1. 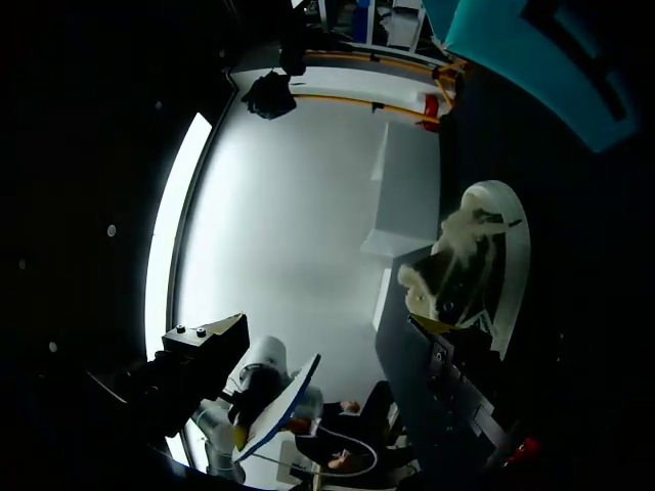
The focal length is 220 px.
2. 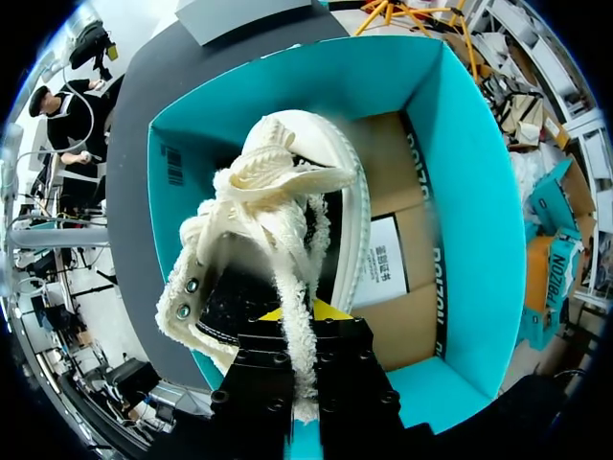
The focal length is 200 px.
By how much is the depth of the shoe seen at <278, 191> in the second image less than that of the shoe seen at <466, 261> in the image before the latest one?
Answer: 74 mm
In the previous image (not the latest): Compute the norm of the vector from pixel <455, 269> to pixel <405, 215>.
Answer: Around 274 mm
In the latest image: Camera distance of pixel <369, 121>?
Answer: Around 245 mm
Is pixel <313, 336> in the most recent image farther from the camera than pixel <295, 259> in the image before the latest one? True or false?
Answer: False
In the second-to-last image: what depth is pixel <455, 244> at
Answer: Around 181 mm
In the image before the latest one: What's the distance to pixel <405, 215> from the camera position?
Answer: Around 427 mm
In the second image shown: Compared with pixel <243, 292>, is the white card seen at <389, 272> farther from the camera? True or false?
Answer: True
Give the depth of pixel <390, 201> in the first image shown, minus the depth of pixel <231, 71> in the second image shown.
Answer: 319 mm
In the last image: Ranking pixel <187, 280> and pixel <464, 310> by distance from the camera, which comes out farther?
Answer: Pixel <464, 310>
